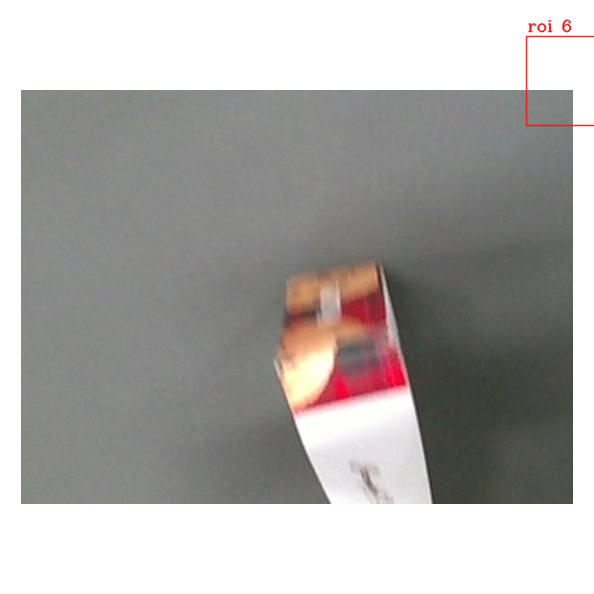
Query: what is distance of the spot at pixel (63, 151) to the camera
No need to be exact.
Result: 298 mm.
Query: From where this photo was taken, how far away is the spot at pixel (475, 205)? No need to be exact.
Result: 284 mm.
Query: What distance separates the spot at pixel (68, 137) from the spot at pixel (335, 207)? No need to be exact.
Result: 112 mm.
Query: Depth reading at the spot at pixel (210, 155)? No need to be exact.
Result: 291 mm.
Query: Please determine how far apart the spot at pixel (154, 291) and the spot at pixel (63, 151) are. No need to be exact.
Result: 67 mm.
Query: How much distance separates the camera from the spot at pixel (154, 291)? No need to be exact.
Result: 313 mm.
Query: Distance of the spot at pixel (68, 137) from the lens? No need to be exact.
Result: 296 mm.
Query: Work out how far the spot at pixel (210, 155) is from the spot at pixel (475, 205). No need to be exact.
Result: 110 mm.
